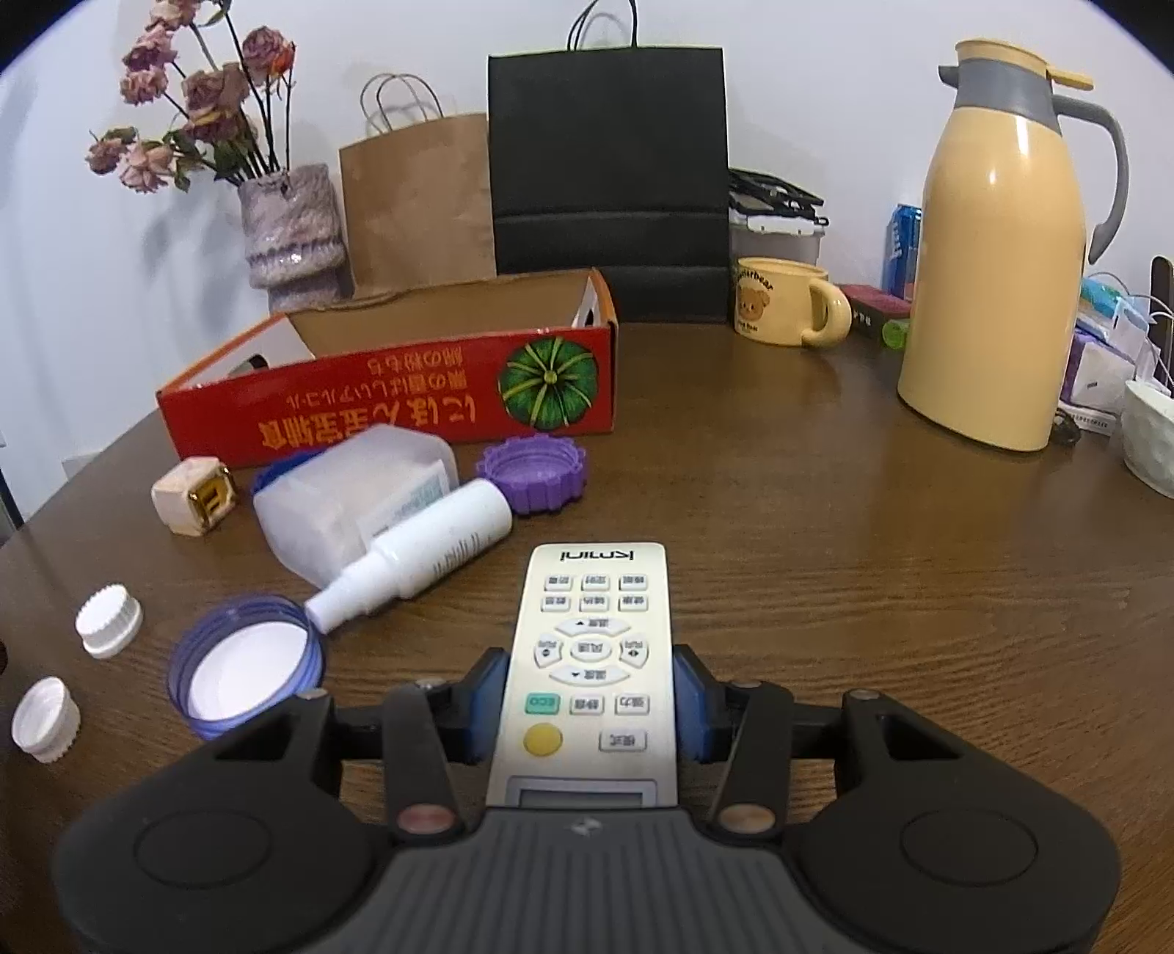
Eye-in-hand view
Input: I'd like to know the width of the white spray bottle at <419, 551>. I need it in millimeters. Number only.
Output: 29
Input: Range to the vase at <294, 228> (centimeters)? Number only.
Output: 51.6
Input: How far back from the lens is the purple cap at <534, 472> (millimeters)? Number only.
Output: 263
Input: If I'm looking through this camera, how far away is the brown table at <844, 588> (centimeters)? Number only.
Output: 21.7
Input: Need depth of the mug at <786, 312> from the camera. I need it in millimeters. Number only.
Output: 480
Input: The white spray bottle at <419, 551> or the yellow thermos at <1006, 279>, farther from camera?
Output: yellow thermos
